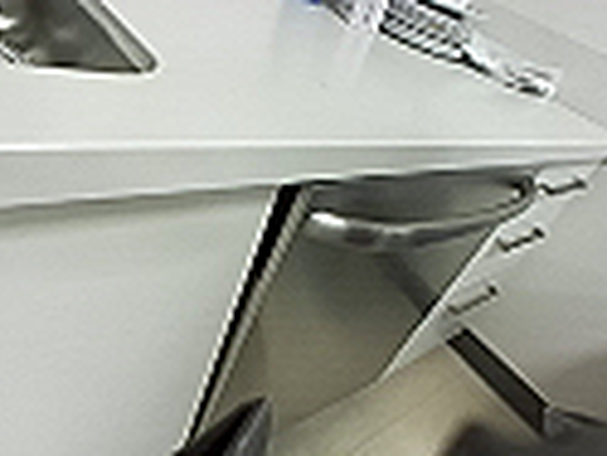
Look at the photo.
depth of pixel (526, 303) Close to 1.321 m.
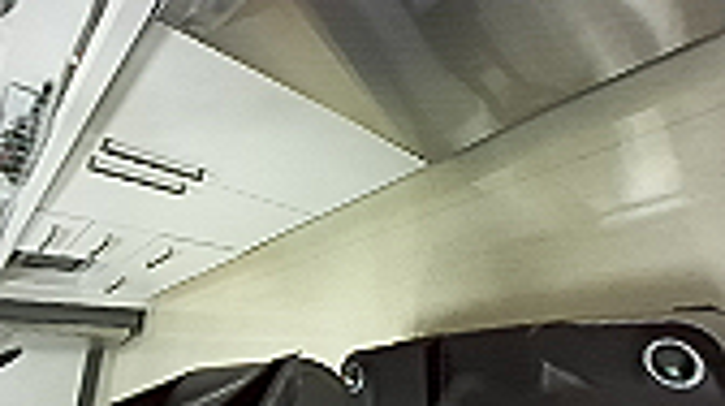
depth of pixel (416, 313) Close to 1.085 m.
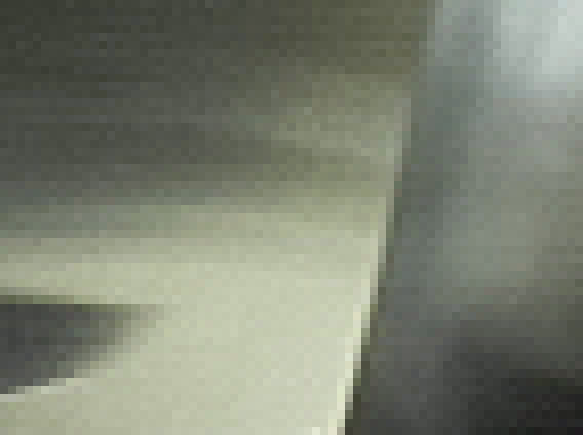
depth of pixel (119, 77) Close to 0.105 m.
